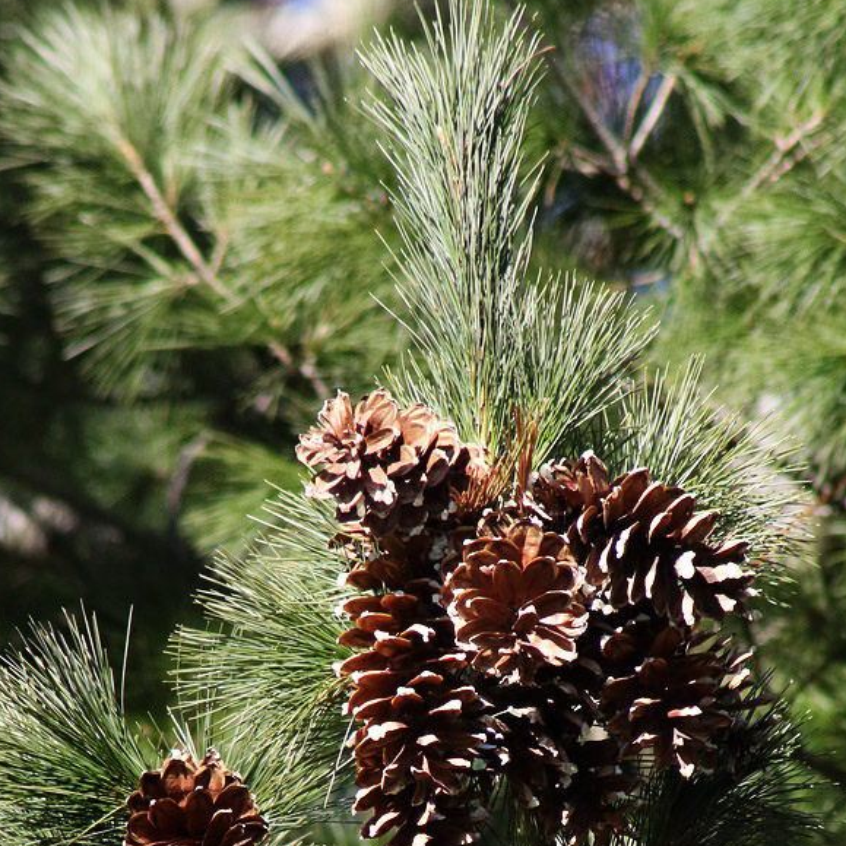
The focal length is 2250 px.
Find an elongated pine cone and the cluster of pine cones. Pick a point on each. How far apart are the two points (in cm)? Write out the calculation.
Elongated pine cone: pixel (414, 732), depth: about 78.6 cm
Cluster of pine cones: pixel (516, 636), depth: about 77.9 cm
Gap in the image plane: about 4.9 cm
Depth gap = 78.6 - 77.9 = 0.7 cm
Total distance = sqrt(gap in the image plane^2 + depth gap^2) = sqrt(4.9^2 + 0.7^2) = 4.9 cm
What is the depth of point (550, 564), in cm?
77.8
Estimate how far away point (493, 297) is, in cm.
87.5
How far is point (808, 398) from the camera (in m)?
1.315
